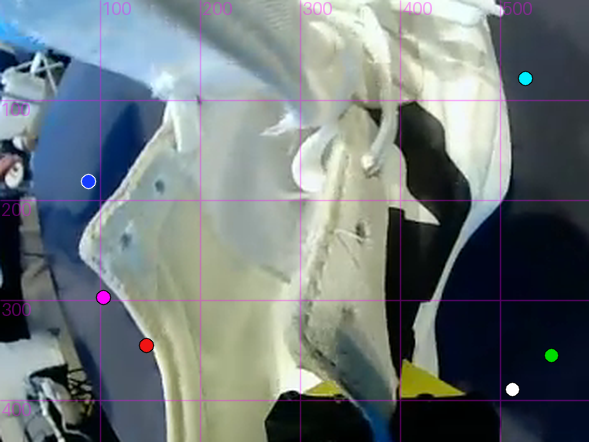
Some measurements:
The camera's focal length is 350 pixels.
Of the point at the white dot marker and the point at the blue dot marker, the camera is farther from the point at the blue dot marker.
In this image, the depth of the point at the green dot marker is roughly 147 millimeters.
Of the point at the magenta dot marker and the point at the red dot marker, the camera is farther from the point at the magenta dot marker.
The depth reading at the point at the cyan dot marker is 164 millimeters.
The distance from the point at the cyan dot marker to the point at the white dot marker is 192 millimeters.
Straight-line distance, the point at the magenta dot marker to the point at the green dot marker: 480 millimeters.
